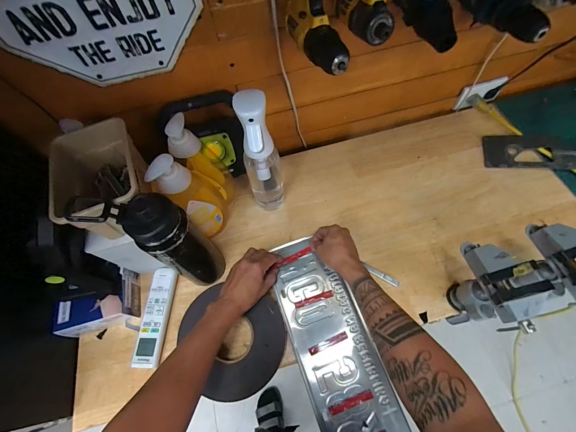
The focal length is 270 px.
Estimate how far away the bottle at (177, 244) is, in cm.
45.1
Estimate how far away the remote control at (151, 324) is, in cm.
52.5
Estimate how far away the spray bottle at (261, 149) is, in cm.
50.9
